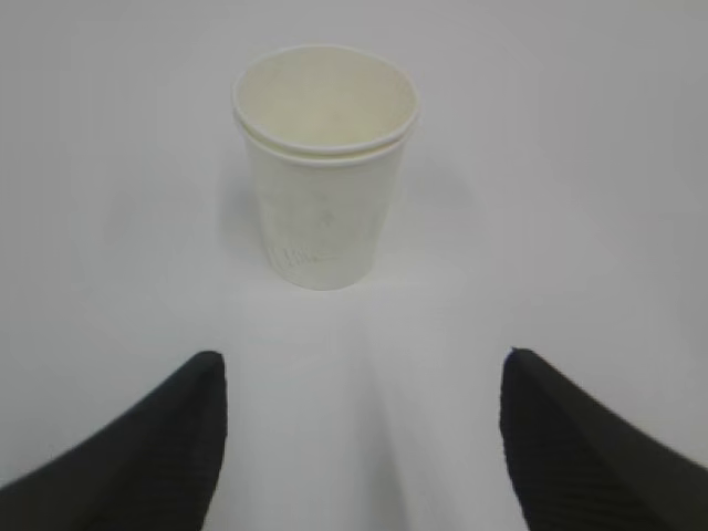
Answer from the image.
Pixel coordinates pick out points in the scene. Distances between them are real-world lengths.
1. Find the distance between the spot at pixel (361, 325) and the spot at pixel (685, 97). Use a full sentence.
The vector from the spot at pixel (361, 325) to the spot at pixel (685, 97) has a length of 12.4 inches.
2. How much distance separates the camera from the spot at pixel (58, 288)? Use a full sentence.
The camera is separated from the spot at pixel (58, 288) by 9.7 inches.
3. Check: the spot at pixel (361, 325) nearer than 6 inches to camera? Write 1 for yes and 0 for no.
0
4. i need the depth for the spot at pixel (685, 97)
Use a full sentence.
The distance between the lens and the spot at pixel (685, 97) is 15.6 inches.
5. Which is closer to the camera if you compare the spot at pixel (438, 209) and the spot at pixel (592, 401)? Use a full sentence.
Between the spot at pixel (438, 209) and the spot at pixel (592, 401), the lens is nearest to the spot at pixel (592, 401).
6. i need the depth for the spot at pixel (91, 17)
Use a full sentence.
The camera's distance to the spot at pixel (91, 17) comes out to 17.0 inches.
